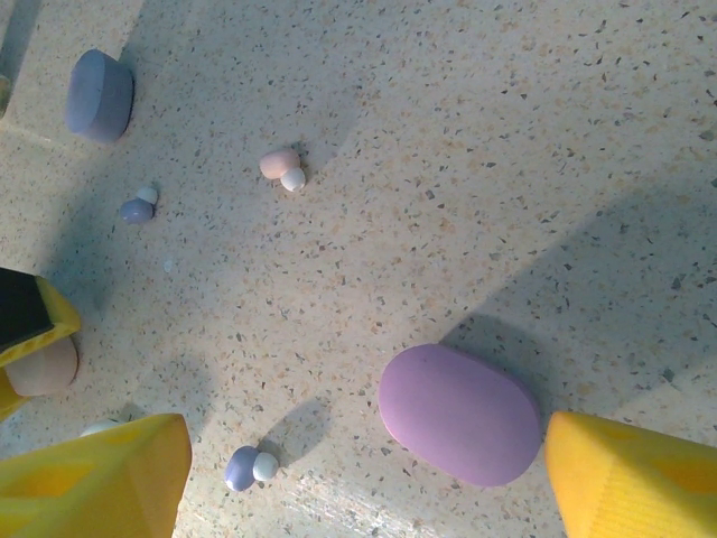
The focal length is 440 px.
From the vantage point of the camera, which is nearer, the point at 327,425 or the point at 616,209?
the point at 616,209

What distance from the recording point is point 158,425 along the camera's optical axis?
0.274 ft

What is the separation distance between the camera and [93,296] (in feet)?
0.97

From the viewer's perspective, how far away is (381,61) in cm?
21.6

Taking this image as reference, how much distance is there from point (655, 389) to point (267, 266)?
0.18 meters

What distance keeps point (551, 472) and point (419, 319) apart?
0.333ft

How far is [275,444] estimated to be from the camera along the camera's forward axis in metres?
0.21

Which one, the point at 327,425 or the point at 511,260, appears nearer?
the point at 511,260

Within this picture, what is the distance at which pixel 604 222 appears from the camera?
0.533 ft

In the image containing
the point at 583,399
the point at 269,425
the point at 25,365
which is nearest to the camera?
the point at 583,399

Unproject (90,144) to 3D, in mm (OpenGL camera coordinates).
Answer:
(-200, 96, -322)

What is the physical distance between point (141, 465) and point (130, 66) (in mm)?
324

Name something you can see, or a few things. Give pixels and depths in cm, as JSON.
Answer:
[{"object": "purple earbud", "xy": [249, 466], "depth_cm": 20.6}]

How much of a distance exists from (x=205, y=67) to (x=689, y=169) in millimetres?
263

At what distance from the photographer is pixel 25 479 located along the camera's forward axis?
0.07m

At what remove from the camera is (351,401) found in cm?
19.9

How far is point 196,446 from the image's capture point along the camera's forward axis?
0.778ft

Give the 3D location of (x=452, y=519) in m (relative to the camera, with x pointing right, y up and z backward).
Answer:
(0.037, -0.098, -0.173)
